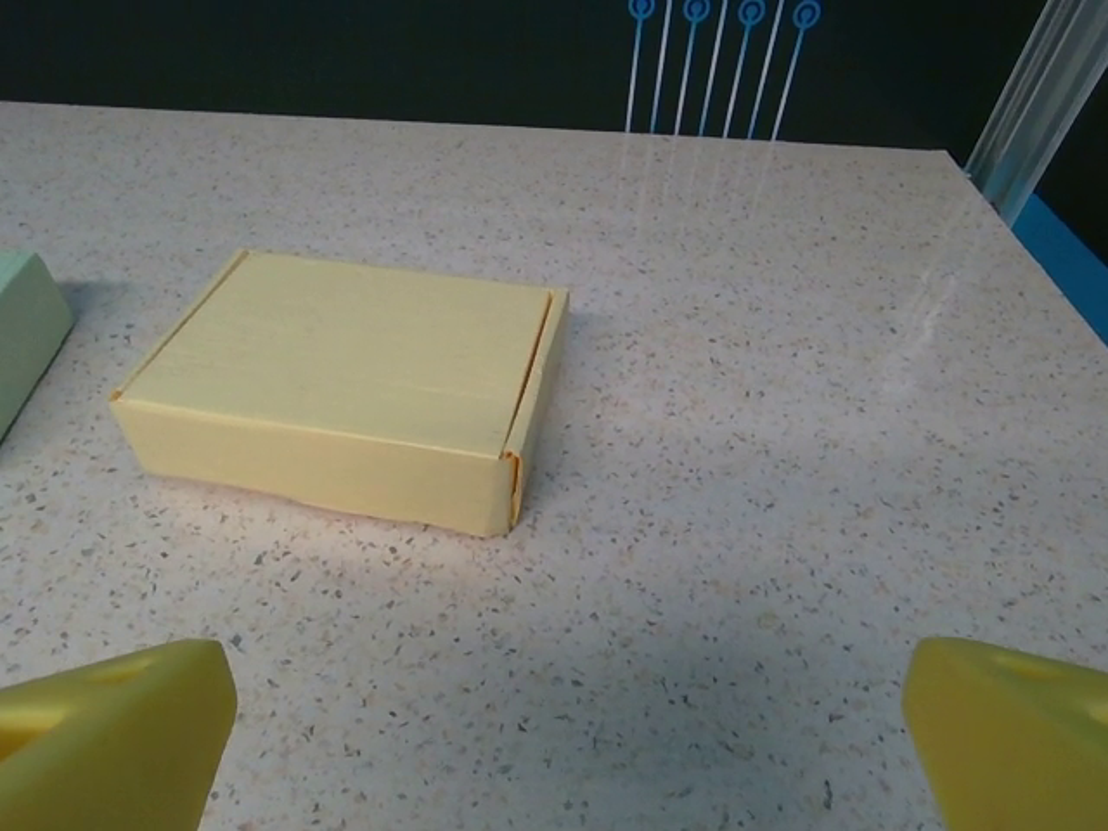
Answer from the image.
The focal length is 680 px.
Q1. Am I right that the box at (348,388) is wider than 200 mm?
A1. no

